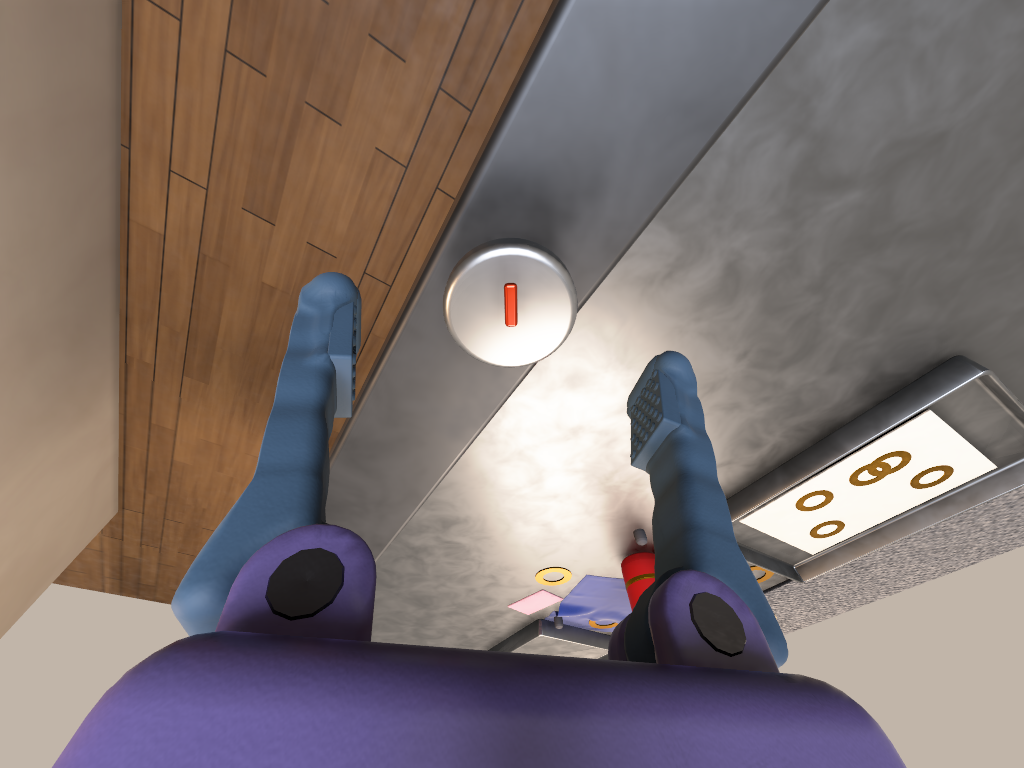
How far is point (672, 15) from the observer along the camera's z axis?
0.421ft

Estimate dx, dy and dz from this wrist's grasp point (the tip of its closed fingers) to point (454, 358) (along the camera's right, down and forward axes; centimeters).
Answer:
(-3.1, -0.1, 7.7)

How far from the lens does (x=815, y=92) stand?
1.044 ft

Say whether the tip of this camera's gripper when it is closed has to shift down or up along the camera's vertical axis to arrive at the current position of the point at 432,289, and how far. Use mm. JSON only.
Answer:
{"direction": "up", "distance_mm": 34}

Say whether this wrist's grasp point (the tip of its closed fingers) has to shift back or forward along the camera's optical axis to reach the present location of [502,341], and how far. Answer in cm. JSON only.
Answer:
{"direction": "forward", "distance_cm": 3.6}

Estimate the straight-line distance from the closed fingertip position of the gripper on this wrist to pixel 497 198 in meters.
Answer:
0.07

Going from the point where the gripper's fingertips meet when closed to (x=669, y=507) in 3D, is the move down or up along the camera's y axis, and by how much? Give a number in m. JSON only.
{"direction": "down", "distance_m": 0.044}

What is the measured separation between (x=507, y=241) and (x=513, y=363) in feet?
0.18

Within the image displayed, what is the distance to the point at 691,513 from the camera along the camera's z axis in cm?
8.4

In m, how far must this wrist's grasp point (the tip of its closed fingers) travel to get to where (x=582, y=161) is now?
0.09

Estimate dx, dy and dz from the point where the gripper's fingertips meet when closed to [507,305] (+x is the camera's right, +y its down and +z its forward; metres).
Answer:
(0.000, -0.017, 0.007)

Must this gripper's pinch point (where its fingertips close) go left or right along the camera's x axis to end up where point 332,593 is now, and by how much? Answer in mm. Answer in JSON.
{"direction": "left", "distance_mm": 23}

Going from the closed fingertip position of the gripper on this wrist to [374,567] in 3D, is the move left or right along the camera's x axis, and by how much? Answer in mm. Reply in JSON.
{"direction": "left", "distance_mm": 19}

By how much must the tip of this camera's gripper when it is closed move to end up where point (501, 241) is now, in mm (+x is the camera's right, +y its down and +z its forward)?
(-3, -44, 14)

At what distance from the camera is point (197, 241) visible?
3.686ft

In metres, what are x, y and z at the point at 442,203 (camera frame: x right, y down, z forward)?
(-0.201, -0.523, 1.077)

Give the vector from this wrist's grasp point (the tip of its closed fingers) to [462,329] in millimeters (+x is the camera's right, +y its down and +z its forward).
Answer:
(-21, -11, 31)

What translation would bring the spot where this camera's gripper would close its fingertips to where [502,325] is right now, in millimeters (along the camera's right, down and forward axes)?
(-3, -13, 31)

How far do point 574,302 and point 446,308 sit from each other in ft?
0.18
